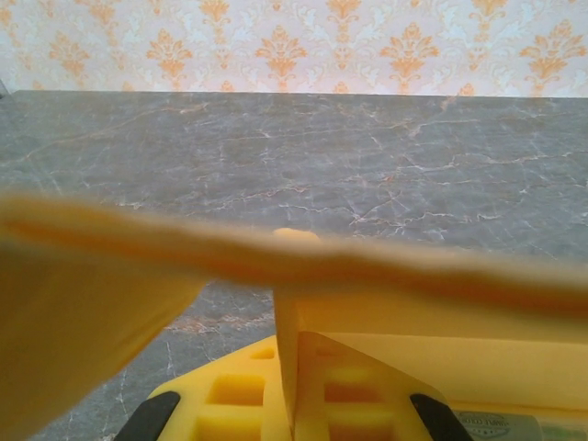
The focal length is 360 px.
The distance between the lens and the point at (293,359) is 0.077 m.
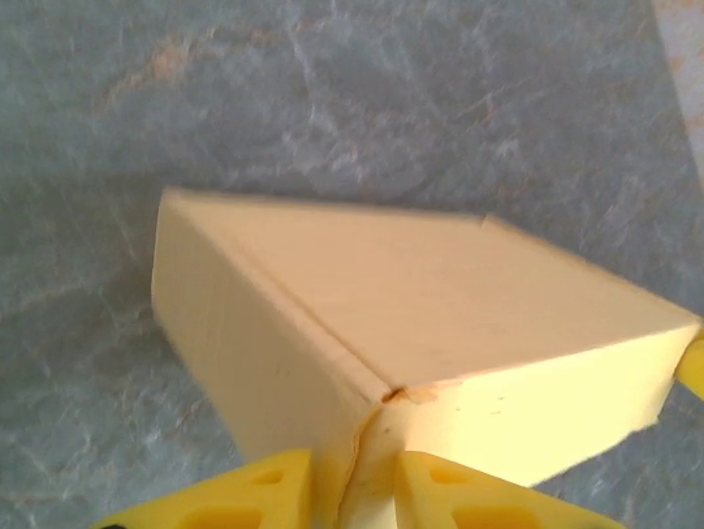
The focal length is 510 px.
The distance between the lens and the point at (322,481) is 0.090 m.
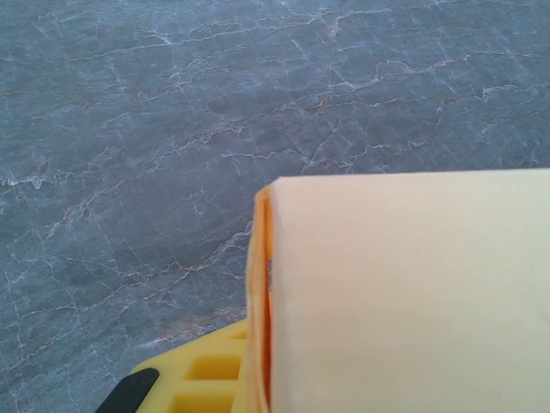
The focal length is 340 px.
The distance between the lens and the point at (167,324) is 0.178 m.
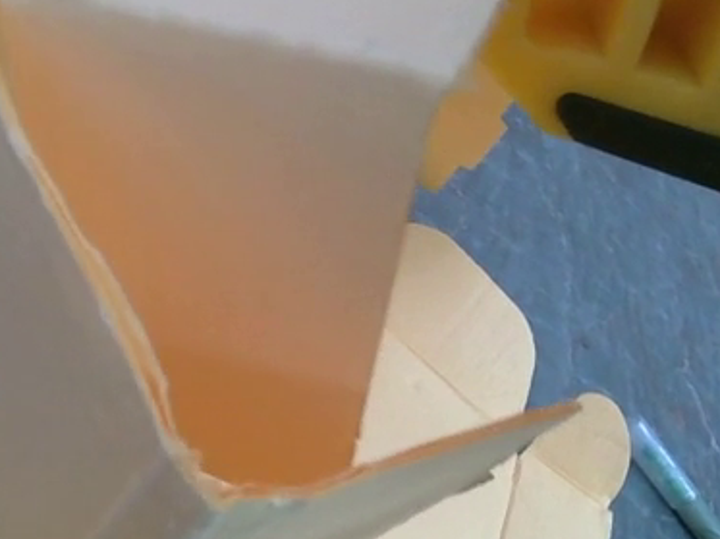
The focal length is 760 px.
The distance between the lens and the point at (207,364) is 0.065 m.
